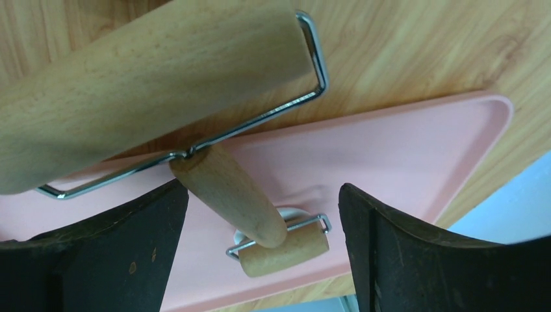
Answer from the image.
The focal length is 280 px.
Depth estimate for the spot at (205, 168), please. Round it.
11 cm
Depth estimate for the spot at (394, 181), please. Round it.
21 cm
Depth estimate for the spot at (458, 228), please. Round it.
33 cm
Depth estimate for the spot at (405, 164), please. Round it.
20 cm
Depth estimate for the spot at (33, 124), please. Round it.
7 cm
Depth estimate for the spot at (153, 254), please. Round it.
10 cm
